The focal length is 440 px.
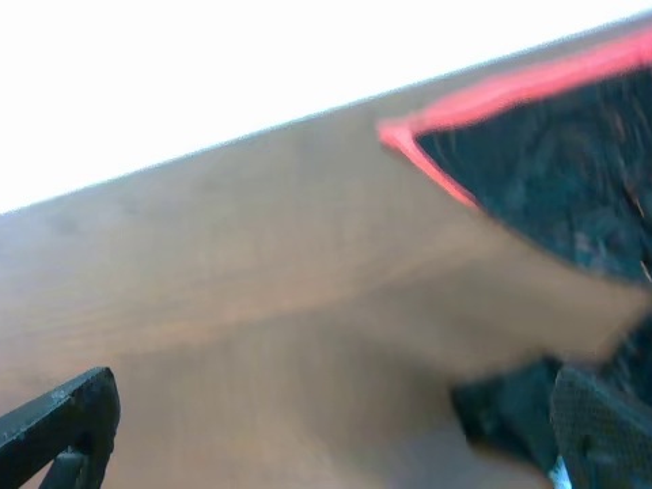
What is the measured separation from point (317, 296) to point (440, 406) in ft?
0.46

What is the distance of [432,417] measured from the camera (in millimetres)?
287

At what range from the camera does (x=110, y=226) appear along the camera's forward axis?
1.807 feet

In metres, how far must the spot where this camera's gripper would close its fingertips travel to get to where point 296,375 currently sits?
0.25

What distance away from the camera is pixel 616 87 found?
1.574 feet

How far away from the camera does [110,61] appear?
542 millimetres

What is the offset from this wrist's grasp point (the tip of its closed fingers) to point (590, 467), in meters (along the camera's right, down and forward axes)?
(0.049, 0.008, -0.012)

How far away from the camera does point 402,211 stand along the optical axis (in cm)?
43.5

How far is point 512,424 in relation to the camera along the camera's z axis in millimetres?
258

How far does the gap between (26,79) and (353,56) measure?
41.1 cm

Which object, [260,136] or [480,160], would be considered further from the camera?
[260,136]

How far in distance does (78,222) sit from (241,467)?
429 mm

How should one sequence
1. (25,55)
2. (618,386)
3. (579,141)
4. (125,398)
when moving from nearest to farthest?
(618,386) → (125,398) → (579,141) → (25,55)

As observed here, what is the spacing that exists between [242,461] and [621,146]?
43.1 cm

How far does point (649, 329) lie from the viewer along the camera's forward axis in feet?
0.91

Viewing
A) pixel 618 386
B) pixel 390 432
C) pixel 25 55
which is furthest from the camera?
pixel 25 55

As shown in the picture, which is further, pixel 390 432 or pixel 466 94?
pixel 466 94

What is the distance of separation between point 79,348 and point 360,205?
30.4 cm

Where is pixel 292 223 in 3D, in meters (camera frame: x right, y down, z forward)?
(-0.035, -0.022, 0.466)

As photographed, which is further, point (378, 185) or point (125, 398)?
point (378, 185)

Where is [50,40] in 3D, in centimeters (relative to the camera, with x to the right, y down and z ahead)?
(-32.5, -24.2, 51.9)

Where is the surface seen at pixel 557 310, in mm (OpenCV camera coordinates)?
(169, 48, 318)

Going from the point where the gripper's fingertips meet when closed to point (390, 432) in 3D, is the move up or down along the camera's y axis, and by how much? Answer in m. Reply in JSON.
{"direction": "down", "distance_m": 0.089}

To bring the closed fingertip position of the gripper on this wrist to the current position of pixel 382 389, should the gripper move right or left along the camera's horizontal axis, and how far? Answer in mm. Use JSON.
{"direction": "right", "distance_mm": 39}

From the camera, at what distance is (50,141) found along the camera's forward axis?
597mm

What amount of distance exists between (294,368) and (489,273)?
0.17 m

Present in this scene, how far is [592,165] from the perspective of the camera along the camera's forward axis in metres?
0.40
